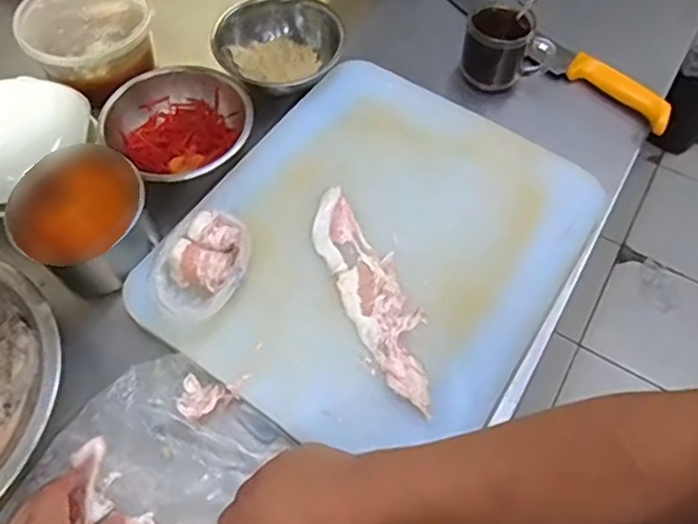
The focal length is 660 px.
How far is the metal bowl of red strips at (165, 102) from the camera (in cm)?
71.7
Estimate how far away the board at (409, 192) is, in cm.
64.7
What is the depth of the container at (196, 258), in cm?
60.9
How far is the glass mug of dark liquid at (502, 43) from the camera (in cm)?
79.5
